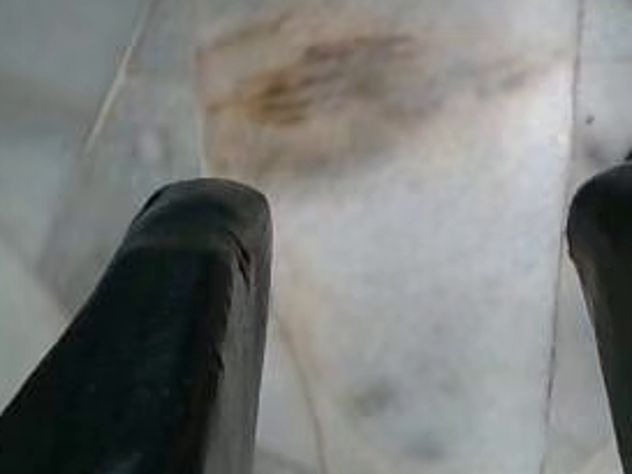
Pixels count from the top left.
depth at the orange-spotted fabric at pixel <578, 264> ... no orange-spotted fabric in view
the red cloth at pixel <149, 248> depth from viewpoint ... no red cloth visible
sensor-to-pale marble floor at pixel <380, 181> distance ... 62.0 cm
